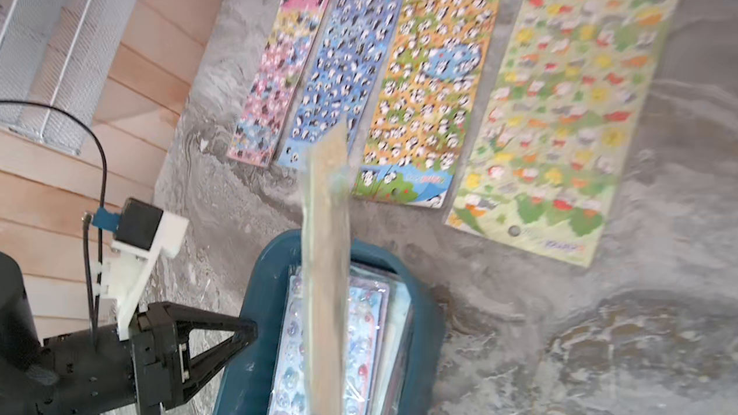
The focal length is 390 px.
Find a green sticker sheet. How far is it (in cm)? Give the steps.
Position in the image: (540, 183)
Endpoints: (507, 52), (644, 98)
Apparent size = sqrt((644 - 507)^2 + (98 - 52)^2) = 145 px
Actual size: about 9.9 cm
Distance = focal length * actual size / apparent size = 390 * 9.9 / 145 = 26.6 cm
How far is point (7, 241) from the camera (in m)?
0.586
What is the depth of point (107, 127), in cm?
63.7
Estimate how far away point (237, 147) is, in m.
0.528
